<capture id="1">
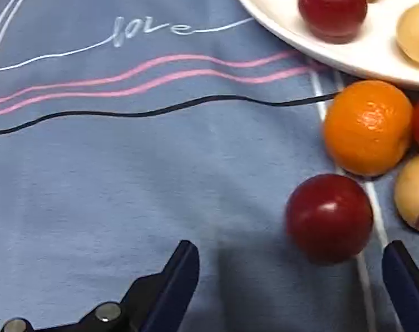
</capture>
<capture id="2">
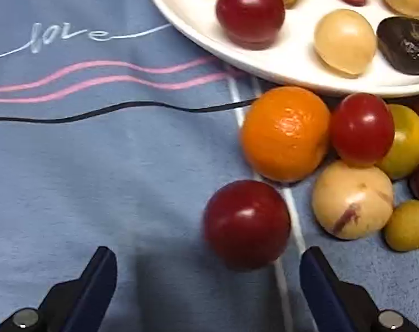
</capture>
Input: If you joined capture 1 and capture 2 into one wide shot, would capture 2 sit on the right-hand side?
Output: yes
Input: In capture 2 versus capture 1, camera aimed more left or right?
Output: right
